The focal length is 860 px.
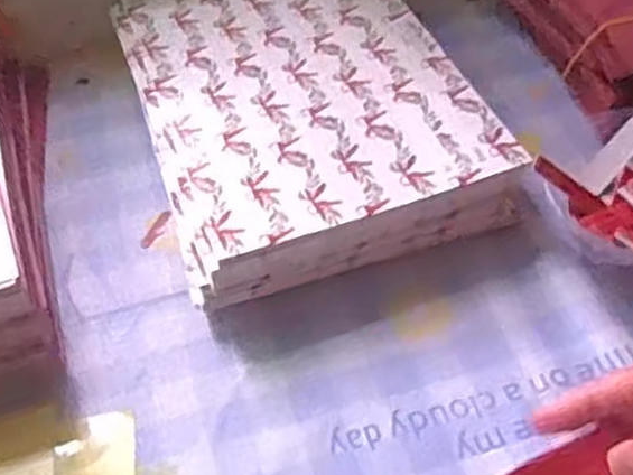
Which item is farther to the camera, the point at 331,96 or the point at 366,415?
the point at 331,96

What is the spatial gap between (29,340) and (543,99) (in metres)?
0.35

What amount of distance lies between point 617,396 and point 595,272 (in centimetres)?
13.1

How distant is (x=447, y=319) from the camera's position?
1.477ft

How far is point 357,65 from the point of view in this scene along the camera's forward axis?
0.53 meters

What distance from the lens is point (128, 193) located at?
1.749 ft

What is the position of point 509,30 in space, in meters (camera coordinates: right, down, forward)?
(0.140, -0.150, 0.617)

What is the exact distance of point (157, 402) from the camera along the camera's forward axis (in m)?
0.43

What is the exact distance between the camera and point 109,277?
0.49 m

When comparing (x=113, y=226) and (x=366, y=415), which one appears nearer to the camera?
(x=366, y=415)

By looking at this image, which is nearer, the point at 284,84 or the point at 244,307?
the point at 244,307

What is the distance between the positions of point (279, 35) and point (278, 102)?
6.6 cm

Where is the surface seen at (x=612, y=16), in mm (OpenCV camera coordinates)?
(171, -128, 491)

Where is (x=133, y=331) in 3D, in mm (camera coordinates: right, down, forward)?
(-97, 49, 462)

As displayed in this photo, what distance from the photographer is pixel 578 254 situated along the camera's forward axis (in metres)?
0.47

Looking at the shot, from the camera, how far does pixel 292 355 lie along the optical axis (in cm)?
44.4

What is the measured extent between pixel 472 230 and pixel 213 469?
18.8 centimetres

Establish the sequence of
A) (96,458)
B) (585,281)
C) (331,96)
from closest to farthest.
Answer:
(96,458) < (585,281) < (331,96)

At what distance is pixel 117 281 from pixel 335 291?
4.89 inches

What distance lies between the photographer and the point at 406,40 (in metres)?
0.54

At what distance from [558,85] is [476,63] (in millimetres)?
69

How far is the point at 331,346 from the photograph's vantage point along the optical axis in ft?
1.46

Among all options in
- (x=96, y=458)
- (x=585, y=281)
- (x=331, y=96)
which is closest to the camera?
(x=96, y=458)
